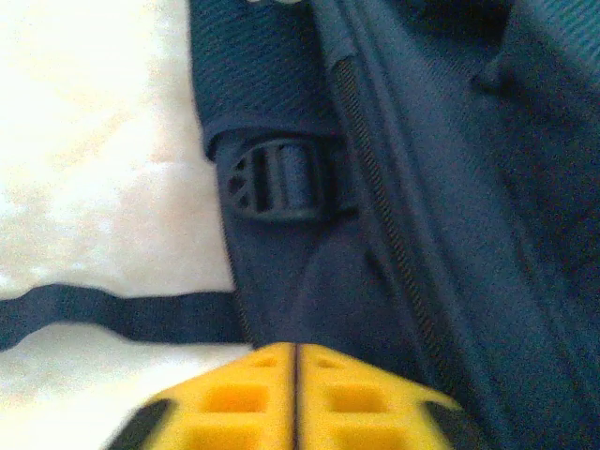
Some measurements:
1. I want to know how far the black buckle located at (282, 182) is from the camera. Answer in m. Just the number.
0.135
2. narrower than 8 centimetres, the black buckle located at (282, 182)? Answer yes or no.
yes
